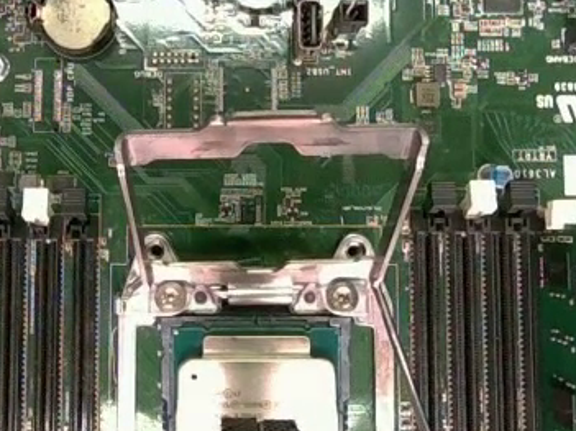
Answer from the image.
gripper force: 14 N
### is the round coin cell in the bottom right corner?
No, the round coin cell is near the top left.

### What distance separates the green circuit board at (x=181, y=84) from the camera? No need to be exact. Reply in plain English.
From where the picture was taken, the green circuit board at (x=181, y=84) is about 18 centimetres away.

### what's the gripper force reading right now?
The gripper force reads 14 N.

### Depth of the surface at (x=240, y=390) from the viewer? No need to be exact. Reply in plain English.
The distance between the camera and the surface at (x=240, y=390) comes out to 17 centimetres.

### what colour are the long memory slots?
The long memory slots are mostly black.

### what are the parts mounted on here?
A computer motherboard

